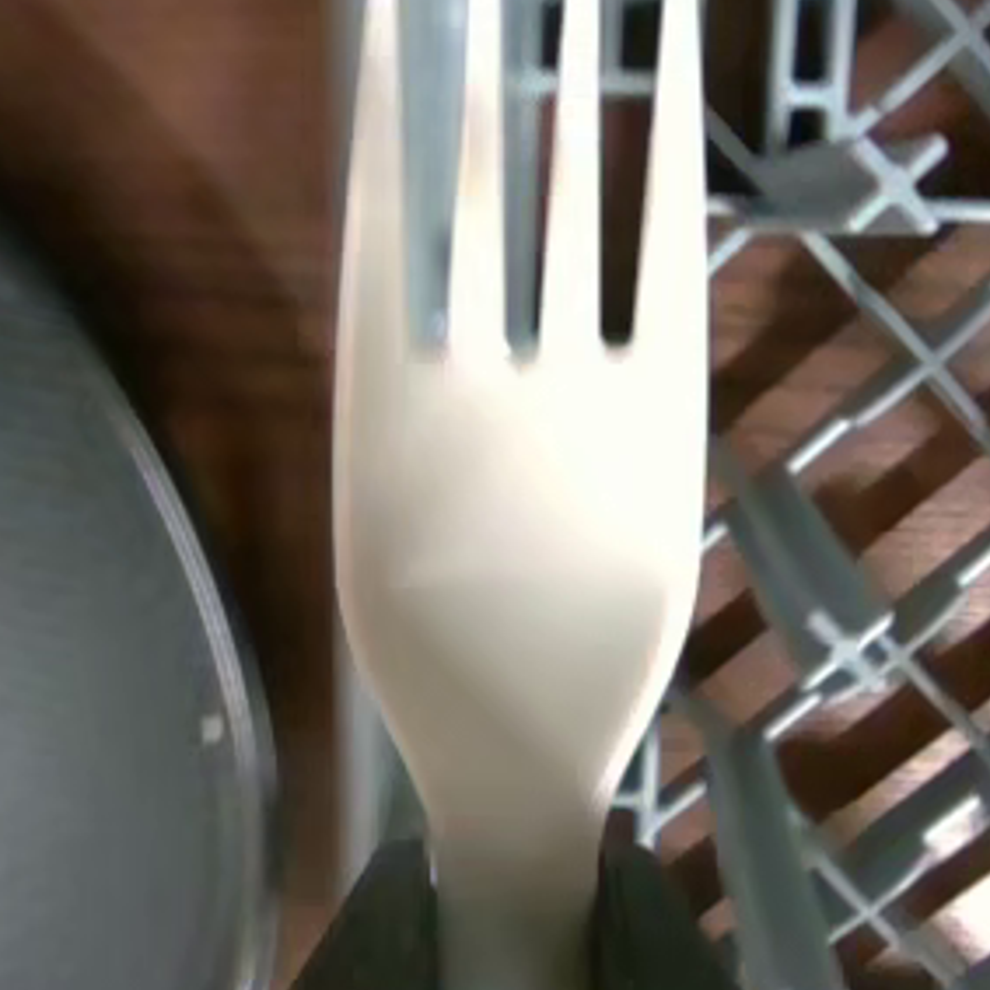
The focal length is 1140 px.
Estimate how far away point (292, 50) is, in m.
0.212
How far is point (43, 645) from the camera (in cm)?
24.1
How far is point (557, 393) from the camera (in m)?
0.090
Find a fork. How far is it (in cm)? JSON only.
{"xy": [515, 449], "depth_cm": 9.0}
